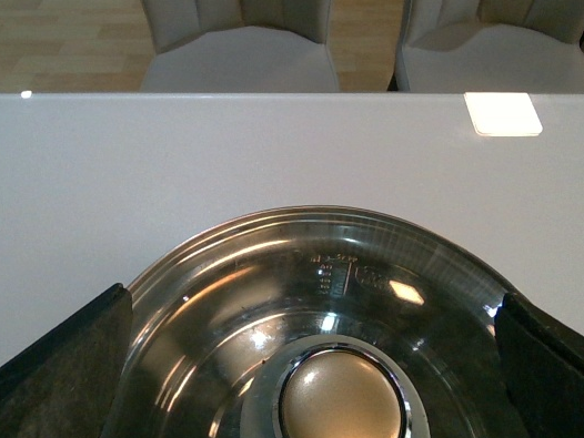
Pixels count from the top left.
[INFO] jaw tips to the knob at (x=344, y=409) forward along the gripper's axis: 0.014 meters
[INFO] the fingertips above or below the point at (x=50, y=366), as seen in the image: above
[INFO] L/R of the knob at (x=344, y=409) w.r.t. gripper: right
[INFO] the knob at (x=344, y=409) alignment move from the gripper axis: 0.015 meters right, 0.058 meters down
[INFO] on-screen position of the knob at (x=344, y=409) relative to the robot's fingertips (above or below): below
